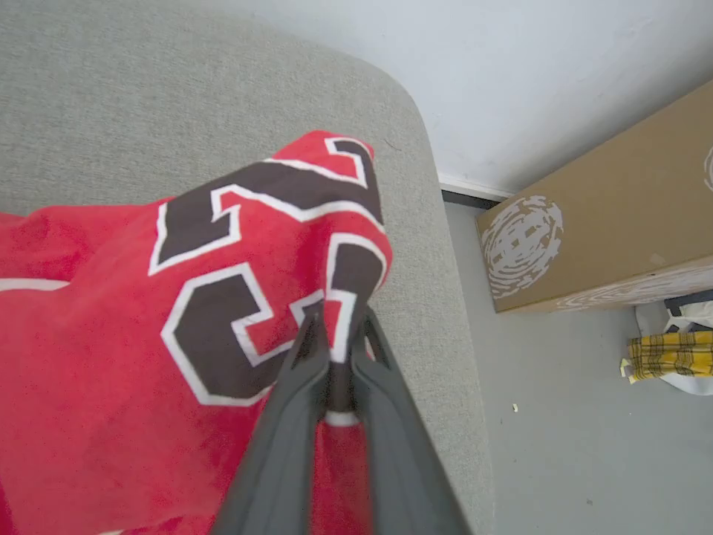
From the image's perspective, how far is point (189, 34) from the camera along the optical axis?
279mm

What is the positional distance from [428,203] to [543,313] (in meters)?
0.704

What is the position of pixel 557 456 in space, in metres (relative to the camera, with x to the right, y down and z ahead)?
(0.427, 0.403, 0.788)

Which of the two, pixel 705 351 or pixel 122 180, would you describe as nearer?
pixel 122 180

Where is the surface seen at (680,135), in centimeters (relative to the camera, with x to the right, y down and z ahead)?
(49.7, -20.2, 56.2)

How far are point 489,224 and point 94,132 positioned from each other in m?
0.820

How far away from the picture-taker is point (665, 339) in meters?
0.924

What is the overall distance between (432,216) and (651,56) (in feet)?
1.643

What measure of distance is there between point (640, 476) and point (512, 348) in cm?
46.7

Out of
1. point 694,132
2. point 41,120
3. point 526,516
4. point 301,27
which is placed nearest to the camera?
point 41,120

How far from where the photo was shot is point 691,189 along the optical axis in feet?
1.807

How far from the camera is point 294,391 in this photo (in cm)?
7.2

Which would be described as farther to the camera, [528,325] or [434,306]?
[528,325]

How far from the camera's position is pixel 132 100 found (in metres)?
0.231

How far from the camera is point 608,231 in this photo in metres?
0.651

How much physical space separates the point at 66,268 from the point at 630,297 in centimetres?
94.7

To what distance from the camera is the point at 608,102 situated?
628 millimetres

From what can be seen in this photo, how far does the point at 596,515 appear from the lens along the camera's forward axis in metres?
0.786

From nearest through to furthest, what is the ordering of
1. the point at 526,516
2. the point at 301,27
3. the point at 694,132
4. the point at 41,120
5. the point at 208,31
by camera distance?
the point at 41,120 < the point at 208,31 < the point at 301,27 < the point at 694,132 < the point at 526,516

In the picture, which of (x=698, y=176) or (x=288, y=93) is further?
(x=698, y=176)

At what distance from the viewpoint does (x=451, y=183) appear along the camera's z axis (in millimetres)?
833

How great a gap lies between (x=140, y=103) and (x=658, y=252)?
719mm

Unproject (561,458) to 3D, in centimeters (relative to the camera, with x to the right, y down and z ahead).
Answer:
(43.8, 40.8, 79.1)
